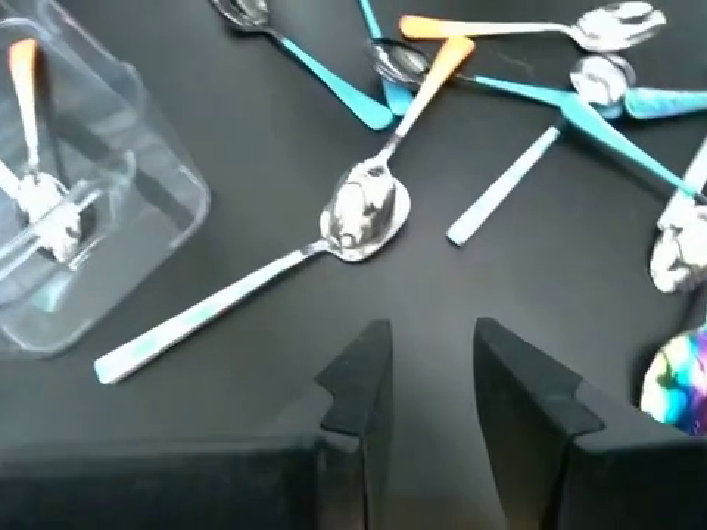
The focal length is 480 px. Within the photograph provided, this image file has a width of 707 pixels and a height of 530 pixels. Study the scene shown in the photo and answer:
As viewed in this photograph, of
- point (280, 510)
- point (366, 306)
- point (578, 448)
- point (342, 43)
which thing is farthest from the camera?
point (342, 43)

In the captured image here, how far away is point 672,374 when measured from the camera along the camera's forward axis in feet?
0.795

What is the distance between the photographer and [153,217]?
273 millimetres

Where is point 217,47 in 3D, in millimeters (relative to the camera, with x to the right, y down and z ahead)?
(-96, -155, 348)

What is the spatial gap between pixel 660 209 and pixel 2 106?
449 mm

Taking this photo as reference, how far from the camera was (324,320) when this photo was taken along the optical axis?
11.31 inches

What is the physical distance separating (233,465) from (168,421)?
0.902 feet

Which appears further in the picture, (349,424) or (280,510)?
(349,424)

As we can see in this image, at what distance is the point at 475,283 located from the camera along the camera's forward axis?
0.283 metres

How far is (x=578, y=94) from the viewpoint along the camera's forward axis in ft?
0.980

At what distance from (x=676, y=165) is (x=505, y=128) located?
4.36 inches

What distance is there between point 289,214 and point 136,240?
88 millimetres

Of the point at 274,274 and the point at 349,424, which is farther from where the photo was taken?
the point at 274,274

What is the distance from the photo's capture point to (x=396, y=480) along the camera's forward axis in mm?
260

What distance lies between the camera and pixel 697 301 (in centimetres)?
26.5

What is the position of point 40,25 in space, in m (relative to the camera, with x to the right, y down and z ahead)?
(-0.230, -0.177, 0.370)

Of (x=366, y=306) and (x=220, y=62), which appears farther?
(x=220, y=62)

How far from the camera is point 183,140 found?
1.082 ft

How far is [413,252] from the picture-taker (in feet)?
0.958

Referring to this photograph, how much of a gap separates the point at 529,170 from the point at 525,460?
0.828 feet

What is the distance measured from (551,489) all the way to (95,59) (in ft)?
1.318

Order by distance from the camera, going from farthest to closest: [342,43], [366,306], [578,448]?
1. [342,43]
2. [366,306]
3. [578,448]

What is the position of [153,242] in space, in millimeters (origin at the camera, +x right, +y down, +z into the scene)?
(-117, -13, 290)
